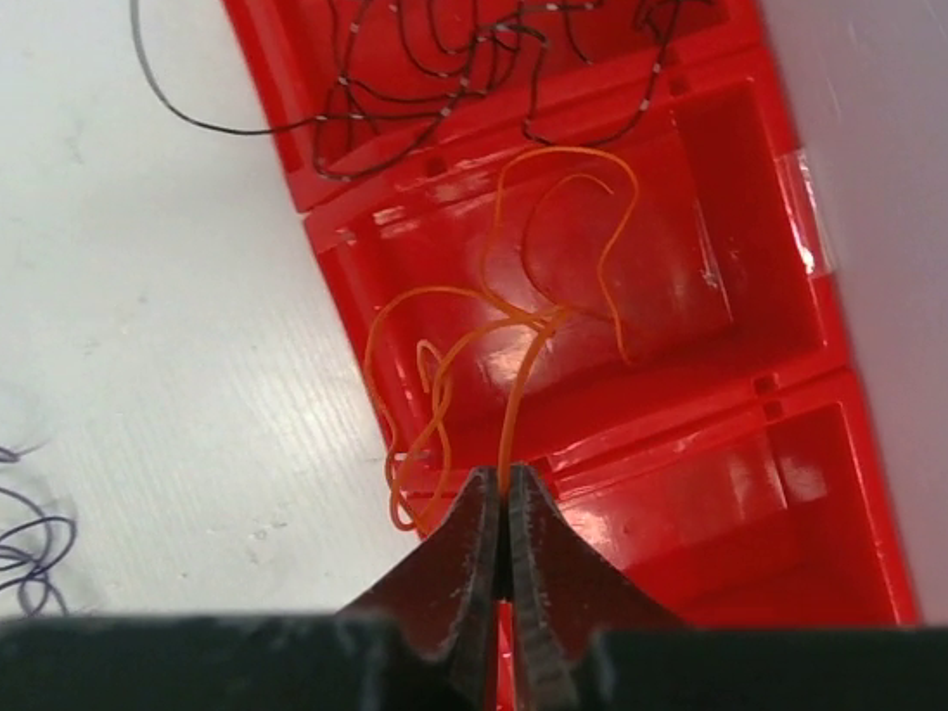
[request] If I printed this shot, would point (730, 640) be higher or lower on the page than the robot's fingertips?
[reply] lower
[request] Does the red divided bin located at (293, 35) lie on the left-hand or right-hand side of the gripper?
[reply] left
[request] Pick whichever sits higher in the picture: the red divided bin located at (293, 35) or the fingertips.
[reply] the red divided bin located at (293, 35)
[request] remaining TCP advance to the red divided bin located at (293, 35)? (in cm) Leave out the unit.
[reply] 20.0
